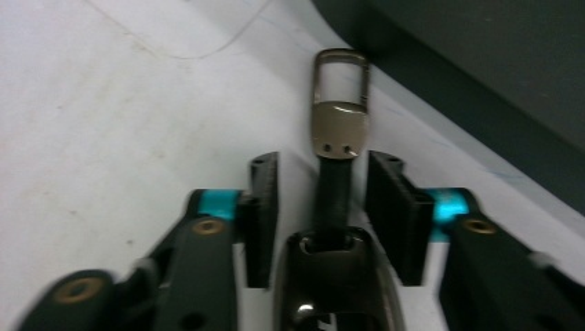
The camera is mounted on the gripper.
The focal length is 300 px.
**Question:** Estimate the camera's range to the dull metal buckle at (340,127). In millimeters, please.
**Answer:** 104 mm

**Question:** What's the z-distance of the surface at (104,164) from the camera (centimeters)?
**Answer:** 11.9 cm

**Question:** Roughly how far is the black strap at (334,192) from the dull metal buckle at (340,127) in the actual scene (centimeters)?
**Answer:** 2.3 cm

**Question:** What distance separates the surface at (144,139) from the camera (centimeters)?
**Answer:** 11.8 cm

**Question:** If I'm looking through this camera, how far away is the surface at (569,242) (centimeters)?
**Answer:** 10.1 cm

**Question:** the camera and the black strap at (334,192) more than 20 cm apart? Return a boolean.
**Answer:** False

